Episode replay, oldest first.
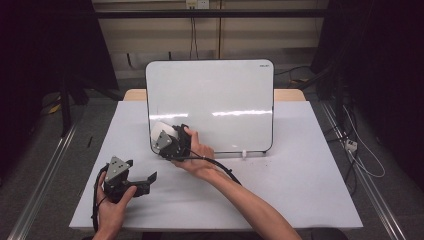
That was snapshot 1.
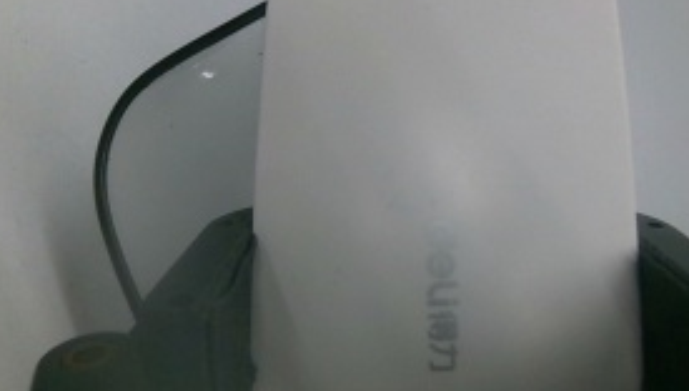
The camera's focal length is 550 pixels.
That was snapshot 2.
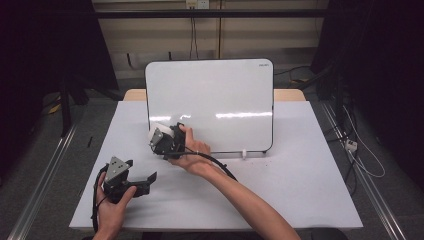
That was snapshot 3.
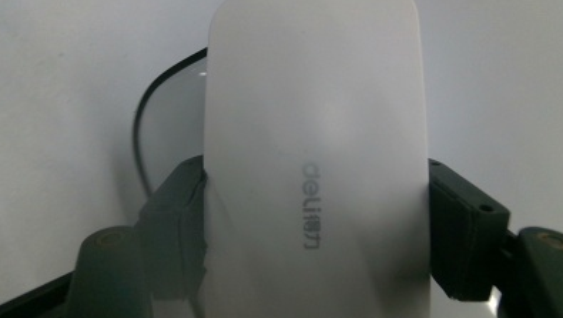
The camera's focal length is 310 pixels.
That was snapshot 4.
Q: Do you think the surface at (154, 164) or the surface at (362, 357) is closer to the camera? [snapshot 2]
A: the surface at (362, 357)
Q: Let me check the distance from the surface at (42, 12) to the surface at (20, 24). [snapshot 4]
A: 0.012 m
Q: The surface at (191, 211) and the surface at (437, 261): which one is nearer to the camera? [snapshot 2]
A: the surface at (437, 261)
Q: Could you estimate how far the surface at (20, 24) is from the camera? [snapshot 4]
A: 0.136 m
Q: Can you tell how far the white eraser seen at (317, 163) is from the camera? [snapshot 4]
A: 0.078 m
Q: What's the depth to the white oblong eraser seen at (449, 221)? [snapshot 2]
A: 0.076 m
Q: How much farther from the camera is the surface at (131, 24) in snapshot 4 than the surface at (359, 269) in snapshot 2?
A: 0.091 m
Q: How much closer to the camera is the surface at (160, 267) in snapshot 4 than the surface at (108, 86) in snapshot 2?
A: 0.108 m
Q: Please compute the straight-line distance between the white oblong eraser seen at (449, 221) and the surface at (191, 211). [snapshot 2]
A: 0.065 m
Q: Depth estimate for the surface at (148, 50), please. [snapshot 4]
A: 0.169 m
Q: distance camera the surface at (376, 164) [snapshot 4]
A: 0.078 m
